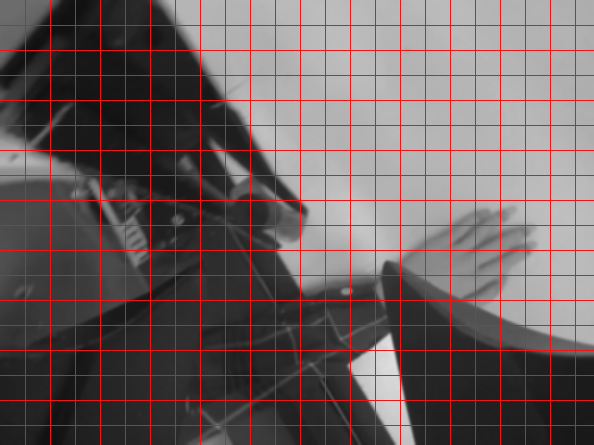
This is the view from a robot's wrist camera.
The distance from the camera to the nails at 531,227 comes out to forty-one centimetres.
